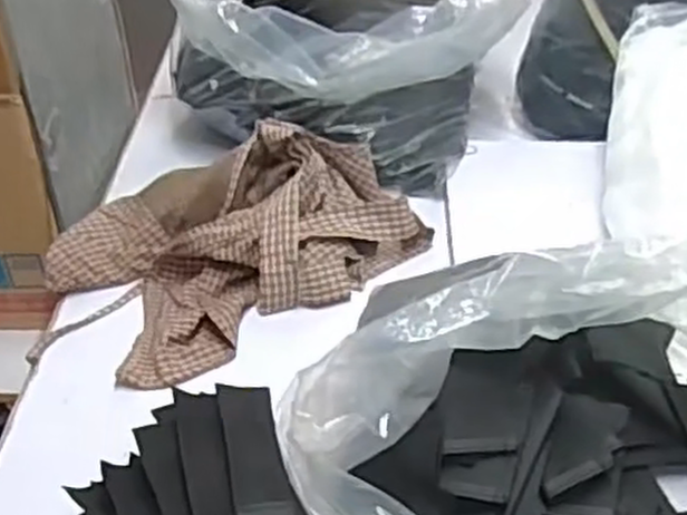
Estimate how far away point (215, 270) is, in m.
0.819
